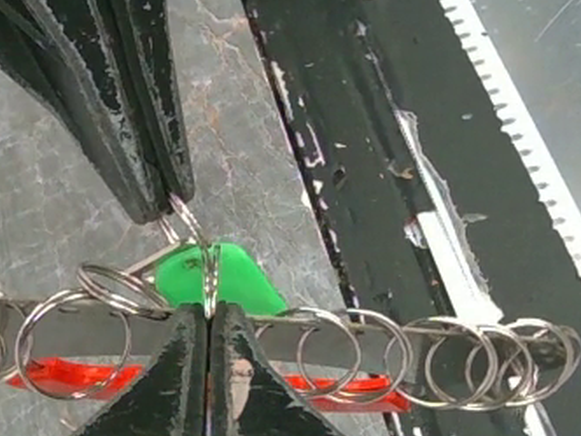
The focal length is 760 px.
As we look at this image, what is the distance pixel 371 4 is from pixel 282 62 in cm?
6.8

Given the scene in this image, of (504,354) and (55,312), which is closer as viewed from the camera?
(55,312)

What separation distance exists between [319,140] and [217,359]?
351mm

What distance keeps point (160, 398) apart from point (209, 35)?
0.44m

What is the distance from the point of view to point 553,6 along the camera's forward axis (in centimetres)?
46.8

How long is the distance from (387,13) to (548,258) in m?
0.18

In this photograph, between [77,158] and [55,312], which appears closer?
[55,312]

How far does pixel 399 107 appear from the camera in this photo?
0.46 metres

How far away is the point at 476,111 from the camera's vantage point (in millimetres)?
446

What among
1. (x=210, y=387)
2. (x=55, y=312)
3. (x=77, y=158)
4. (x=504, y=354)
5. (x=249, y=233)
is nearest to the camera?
(x=210, y=387)

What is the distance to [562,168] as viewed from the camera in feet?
1.40

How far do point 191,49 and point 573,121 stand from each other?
24.0cm

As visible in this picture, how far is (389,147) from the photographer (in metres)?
0.45

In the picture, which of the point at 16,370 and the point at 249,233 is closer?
the point at 16,370

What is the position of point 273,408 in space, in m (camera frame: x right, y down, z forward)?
(-0.002, 0.024, 0.094)

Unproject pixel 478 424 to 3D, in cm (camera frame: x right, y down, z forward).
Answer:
(9.1, 10.1, 37.8)

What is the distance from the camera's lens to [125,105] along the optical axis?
0.416 feet

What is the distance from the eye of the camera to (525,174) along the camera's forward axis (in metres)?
0.42

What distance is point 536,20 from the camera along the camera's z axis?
46.6 centimetres

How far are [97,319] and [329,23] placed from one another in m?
0.38

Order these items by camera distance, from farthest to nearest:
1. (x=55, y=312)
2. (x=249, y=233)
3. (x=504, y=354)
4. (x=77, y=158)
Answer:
(x=77, y=158) → (x=249, y=233) → (x=504, y=354) → (x=55, y=312)

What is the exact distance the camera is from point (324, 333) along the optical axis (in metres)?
0.16

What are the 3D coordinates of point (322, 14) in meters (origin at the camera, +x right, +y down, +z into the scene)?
(0.020, -0.131, 0.495)
